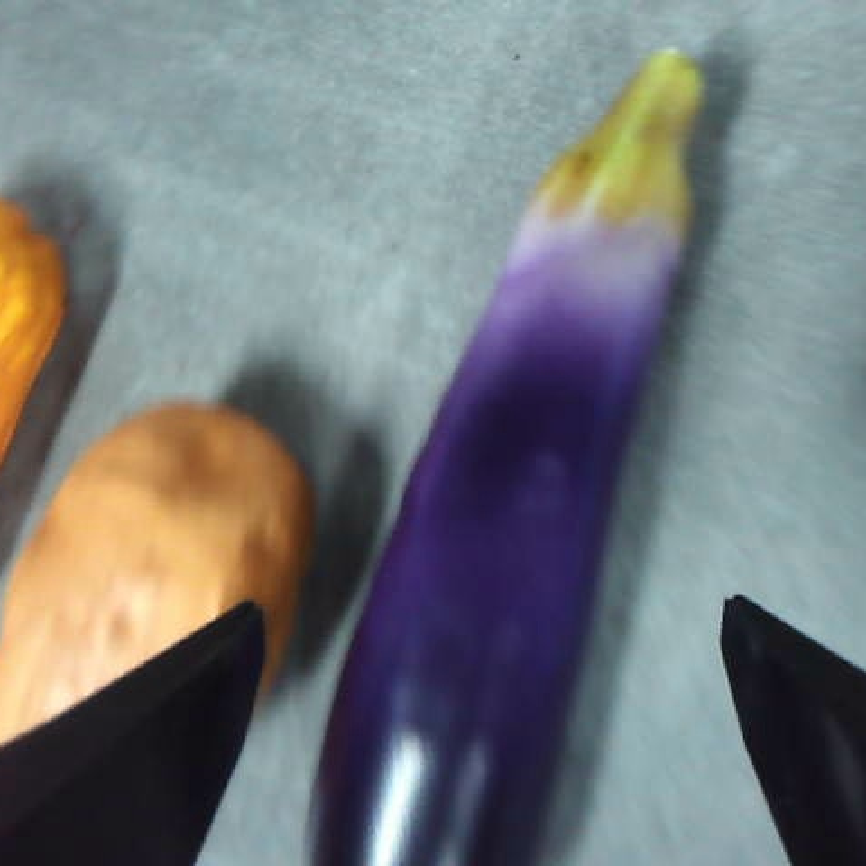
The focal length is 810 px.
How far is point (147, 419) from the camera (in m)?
0.187
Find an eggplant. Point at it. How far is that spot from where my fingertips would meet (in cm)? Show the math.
Where the fingertips would meet: pixel (498, 625), depth: about 12.3 cm
Eggplant: pixel (448, 713), depth: about 14.7 cm
Ahead = object depth - fingertip depth = 14.7 - 12.3 = 2.4 cm
Right of the fingertips: about -0.9 cm
Down from the fingertips: about 2.2 cm
Total distance = sqrt(ahead^2 + right^2 + down^2) = sqrt(2.4^2 + (-0.9)^2 + 2.2^2) = 3.4 cm
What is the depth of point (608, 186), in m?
0.172
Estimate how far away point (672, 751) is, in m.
0.186
